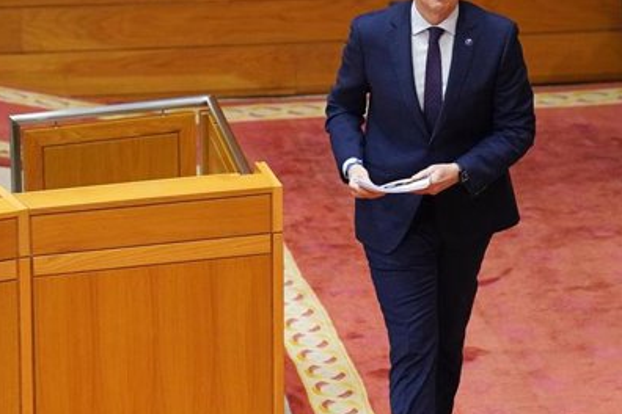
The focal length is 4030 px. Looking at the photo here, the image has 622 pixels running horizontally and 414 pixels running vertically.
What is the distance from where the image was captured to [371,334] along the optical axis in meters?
10.6

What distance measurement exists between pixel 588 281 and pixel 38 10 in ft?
12.5

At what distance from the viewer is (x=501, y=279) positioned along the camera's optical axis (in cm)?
1136

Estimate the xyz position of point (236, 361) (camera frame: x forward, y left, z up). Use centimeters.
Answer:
(835, 15, -32)

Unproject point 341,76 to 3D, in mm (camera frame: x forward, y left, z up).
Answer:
(8244, -63, 268)

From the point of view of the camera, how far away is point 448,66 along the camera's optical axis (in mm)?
8085

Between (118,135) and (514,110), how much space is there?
1656mm

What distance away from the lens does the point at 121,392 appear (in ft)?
27.1

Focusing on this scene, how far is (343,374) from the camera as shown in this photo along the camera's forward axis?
1010 cm

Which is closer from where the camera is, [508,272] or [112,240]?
[112,240]

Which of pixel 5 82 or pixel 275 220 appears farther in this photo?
pixel 5 82

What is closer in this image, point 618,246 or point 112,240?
point 112,240

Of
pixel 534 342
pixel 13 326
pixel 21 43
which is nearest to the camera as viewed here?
pixel 13 326

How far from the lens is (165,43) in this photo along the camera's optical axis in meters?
14.7

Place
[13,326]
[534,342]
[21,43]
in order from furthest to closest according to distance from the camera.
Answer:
[21,43] → [534,342] → [13,326]

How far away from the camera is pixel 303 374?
1011cm

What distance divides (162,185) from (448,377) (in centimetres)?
85

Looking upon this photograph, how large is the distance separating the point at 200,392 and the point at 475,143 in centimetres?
78

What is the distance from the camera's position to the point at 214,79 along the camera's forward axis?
1488 centimetres

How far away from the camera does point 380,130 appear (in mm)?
8195

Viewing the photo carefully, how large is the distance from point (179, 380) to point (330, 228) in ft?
12.9

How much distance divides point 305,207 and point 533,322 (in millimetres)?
1982

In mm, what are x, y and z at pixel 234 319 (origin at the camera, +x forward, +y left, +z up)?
(8306, 157, -232)
